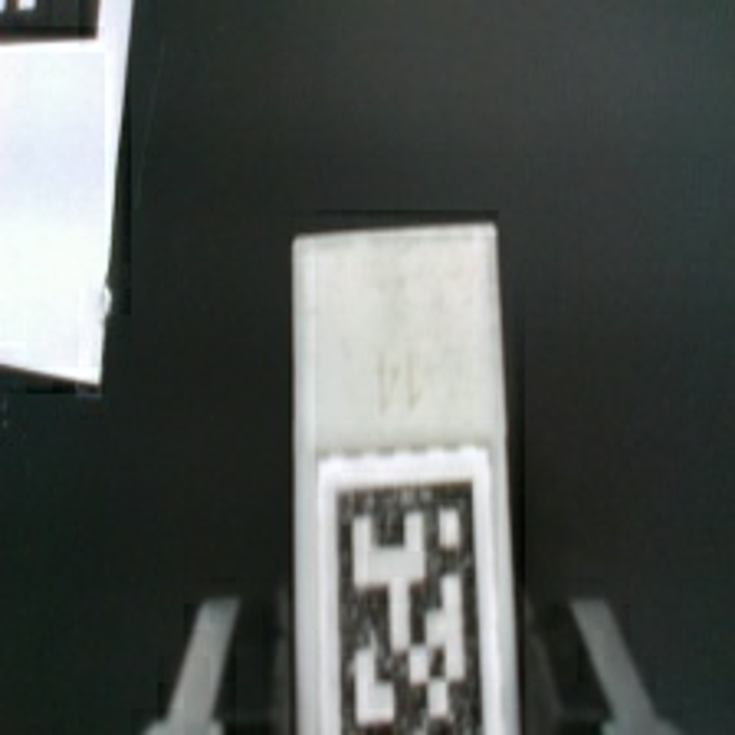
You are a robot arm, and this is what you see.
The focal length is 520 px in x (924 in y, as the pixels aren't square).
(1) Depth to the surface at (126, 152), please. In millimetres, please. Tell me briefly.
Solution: The surface at (126, 152) sits 134 mm from the camera.
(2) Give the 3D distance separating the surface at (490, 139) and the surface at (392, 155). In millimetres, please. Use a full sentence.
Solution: The estimated distance from the surface at (392, 155) to the surface at (490, 139) is 21 mm.
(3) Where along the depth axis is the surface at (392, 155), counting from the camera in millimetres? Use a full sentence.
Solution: The photo places the surface at (392, 155) at a depth of 113 mm.
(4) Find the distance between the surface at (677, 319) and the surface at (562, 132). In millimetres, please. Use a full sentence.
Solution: Going straight from the surface at (677, 319) to the surface at (562, 132) covers 29 mm.
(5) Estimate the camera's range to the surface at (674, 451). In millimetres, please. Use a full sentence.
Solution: From the lens, the surface at (674, 451) is about 93 mm away.
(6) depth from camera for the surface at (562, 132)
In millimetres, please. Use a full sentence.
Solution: From where the picture was taken, the surface at (562, 132) is about 102 mm away.
